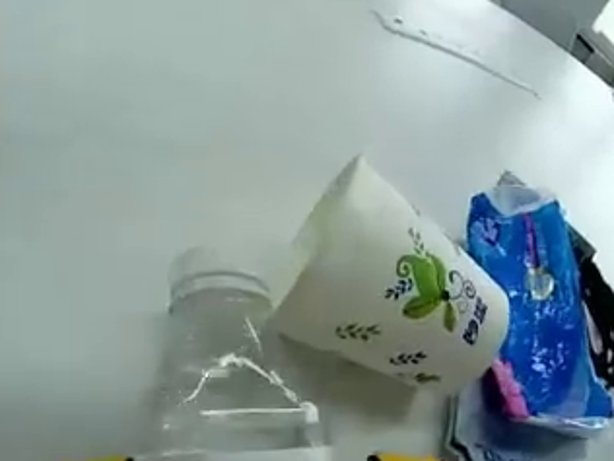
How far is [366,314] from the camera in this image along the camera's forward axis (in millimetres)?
123

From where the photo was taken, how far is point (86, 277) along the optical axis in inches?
5.68

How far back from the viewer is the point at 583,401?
151 mm

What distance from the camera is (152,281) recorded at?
6.05 inches

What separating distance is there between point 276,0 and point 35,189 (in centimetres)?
31.7

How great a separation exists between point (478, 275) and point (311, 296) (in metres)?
0.069

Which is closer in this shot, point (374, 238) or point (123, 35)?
point (374, 238)

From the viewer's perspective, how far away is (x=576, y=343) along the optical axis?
0.172 metres

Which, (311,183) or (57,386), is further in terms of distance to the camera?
(311,183)

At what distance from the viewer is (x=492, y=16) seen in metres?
0.803

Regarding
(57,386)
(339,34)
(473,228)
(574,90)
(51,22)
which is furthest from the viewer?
(574,90)

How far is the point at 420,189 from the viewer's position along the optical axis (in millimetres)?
253

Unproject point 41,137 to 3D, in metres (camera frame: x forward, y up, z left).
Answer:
(0.176, 0.052, 0.133)

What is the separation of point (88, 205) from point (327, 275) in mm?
114

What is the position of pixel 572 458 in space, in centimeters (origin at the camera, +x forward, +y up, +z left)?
(16.5, -11.6, -15.2)

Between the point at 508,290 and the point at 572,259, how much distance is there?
0.154ft

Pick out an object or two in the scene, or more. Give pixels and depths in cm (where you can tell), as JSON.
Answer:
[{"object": "white table", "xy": [105, 168], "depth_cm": 17.8}, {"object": "blue packet", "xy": [533, 304], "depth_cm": 19.2}, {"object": "white paper cup", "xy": [387, 300], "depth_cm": 12.4}, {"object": "coiled black cable", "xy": [611, 333]}, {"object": "thin white strip", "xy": [455, 51], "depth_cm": 47.1}]

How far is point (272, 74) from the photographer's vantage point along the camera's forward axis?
27.4 cm
